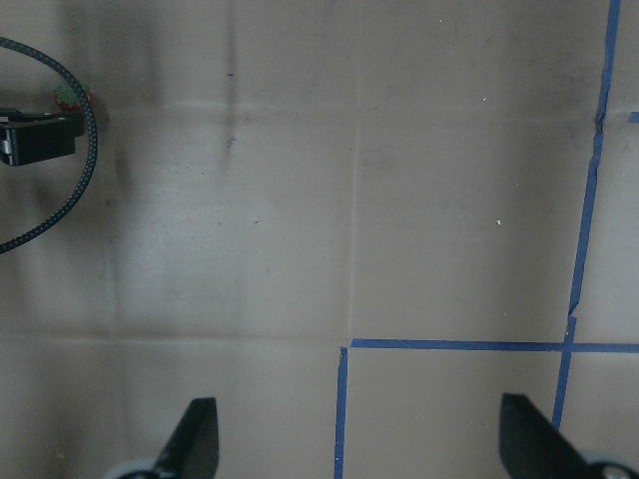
The spot at pixel (x=137, y=422) sits 20.5 inches from the camera.
The spot at pixel (x=74, y=192) has a depth from the camera of 17.9 inches.
From where the picture was taken, the spot at pixel (x=442, y=438) is about 20.5 inches away.
The spot at pixel (x=238, y=101) and the spot at pixel (x=307, y=75) are 2.8 inches apart.
